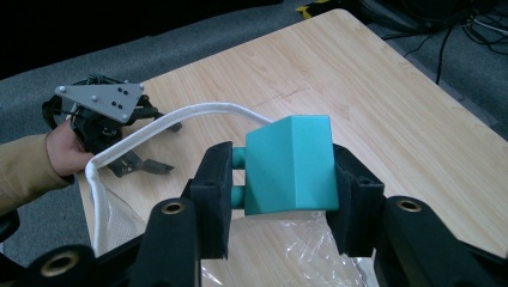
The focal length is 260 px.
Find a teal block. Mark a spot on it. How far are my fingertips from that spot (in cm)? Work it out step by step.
Where the fingertips would meet: at (274, 158), depth ≈ 11.2 cm
Teal block: at (284, 158), depth ≈ 8.8 cm
Forward = object depth − fingertip depth = 8.8 − 11.2 = -2.4 cm
Right of the fingertips ≈ 0.2 cm
Down from the fingertips ≈ -0.1 cm
Distance = √(forward² + right² + down²) = √((-2.4)² + 0.2² + (-0.1)²) = 2.4 cm
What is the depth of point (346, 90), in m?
0.452
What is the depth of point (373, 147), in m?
0.395
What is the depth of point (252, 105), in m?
0.441
